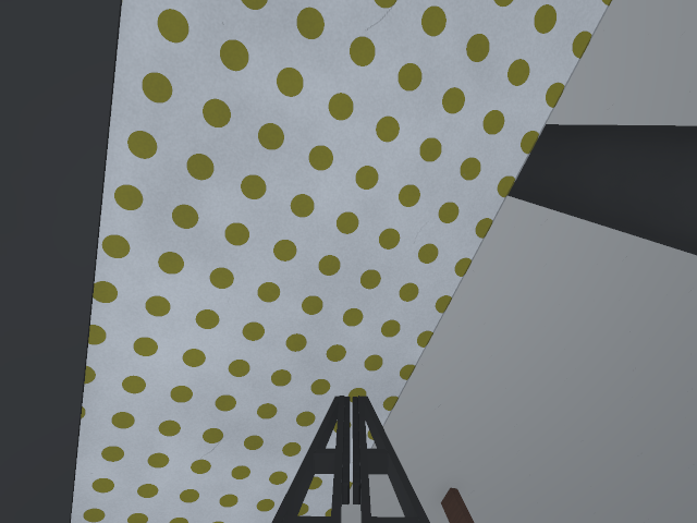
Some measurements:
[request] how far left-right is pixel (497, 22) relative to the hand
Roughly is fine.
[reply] Best guess: 45 mm to the right.
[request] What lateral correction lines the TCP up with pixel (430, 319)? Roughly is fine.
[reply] About 32 mm to the right, I think.
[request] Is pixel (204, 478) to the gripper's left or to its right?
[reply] Hmm, left.
